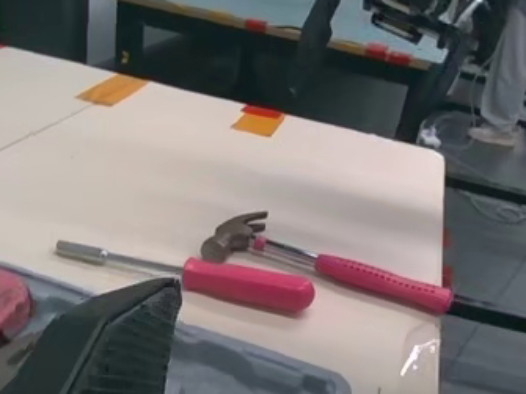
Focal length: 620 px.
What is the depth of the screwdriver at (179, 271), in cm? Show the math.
Actual span ≈ 17.3 cm
Opposite edges: (55, 247), (312, 298)
Span in pixels = √((312 - 55)² + (298 - 247)²) = 262 px
Distance from the camera = focal length × actual span / span in pixels = 620 × 17.3 / 262 = 40.9 cm
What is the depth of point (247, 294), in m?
0.398
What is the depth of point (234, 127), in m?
0.693
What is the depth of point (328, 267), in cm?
44.9
